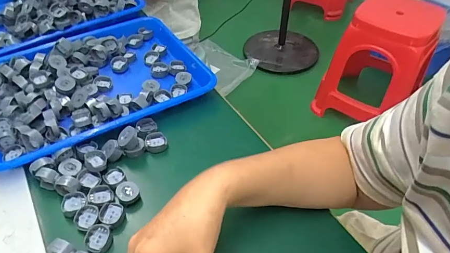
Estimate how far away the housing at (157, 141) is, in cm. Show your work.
Opposite edges: (144, 142), (167, 142)
Physical size ≈ 3.2 cm
Size in the image = 167 − 144 = 23 px
Focal length ≈ 350 px
Depth = focal length × physical size ÷ size in the image = 350 × 3.2 ÷ 23 = 48.7 cm
